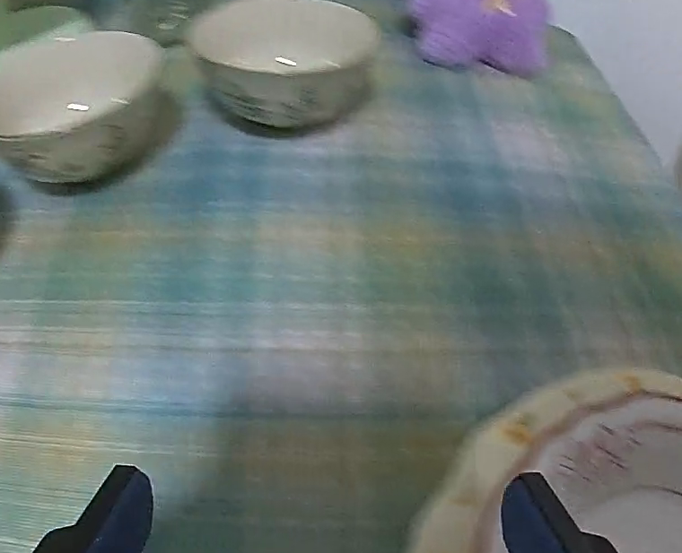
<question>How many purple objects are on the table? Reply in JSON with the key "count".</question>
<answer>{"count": 1}</answer>
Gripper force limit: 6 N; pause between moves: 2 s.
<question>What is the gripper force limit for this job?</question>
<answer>The gripper force limit is 6 N.</answer>
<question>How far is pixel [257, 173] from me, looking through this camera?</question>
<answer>0.340 metres</answer>
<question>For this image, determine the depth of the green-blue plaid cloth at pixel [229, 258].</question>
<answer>0.293 metres</answer>
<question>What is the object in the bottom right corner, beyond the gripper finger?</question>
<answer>It is a white plate with a cream rim and a floral pattern.</answer>
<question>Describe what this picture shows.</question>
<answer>A gripper is held over a table with a plaid cloth, with patterned bowls and a fuzzy item at the far side and part of a decorated dish close by.</answer>
